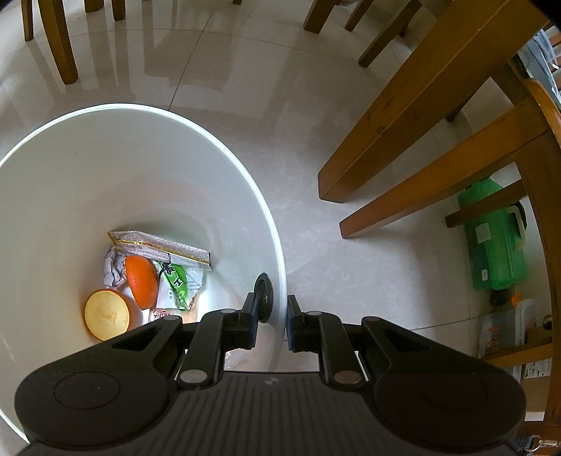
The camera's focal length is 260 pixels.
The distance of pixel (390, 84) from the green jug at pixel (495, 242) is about 535 mm.
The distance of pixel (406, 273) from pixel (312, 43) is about 715 mm.
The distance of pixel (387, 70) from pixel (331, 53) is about 247 mm.
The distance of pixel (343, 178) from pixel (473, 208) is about 389 mm.
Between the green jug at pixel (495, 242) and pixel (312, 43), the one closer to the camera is the green jug at pixel (495, 242).
